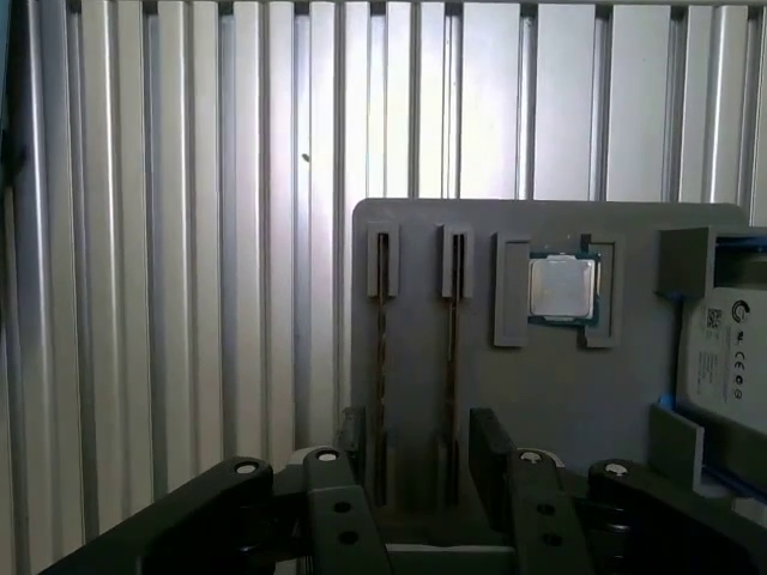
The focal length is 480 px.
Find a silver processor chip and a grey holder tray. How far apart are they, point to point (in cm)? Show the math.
Silver processor chip: at (561, 289), depth ≈ 23.9 cm
Grey holder tray: at (551, 394), depth ≈ 25.1 cm
Offset in the image plane ≈ 5.6 cm
Depth offset = 25.1 - 23.9 = 1.2 cm
Total distance = sqrt(offset in the image plane^2 + depth offset^2) = sqrt(5.6^2 + 1.2^2) = 5.7 cm
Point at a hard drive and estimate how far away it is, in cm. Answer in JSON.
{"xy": [725, 359], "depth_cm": 21.1}
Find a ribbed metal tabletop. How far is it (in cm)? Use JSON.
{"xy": [145, 241], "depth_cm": 25.5}
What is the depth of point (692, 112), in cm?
24.7
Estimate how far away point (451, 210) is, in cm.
24.5
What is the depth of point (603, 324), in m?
0.240
